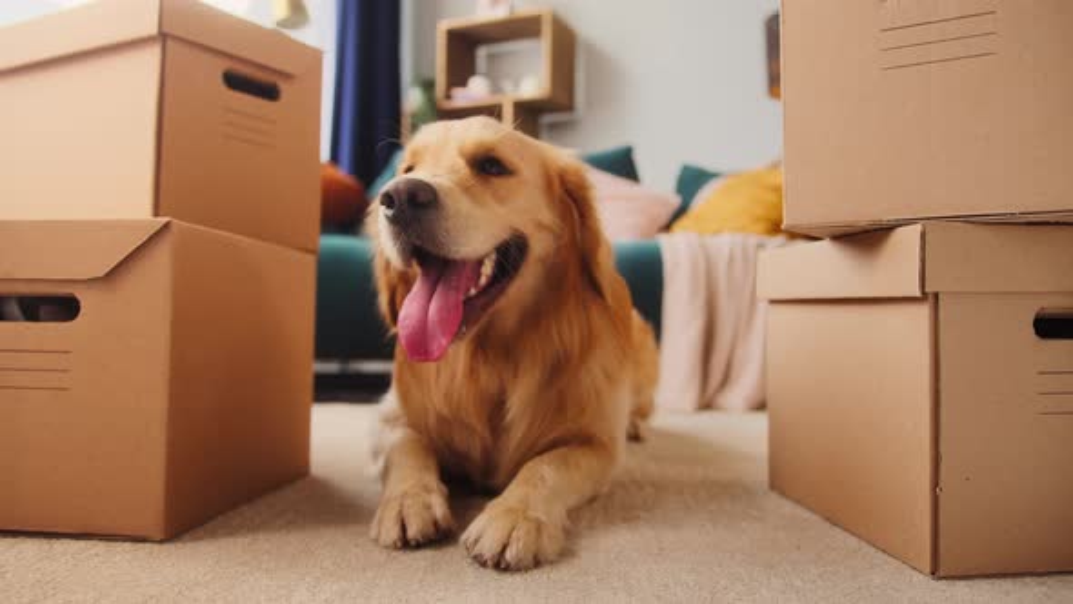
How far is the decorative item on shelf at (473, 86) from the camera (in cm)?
420.3
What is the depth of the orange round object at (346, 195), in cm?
322.1
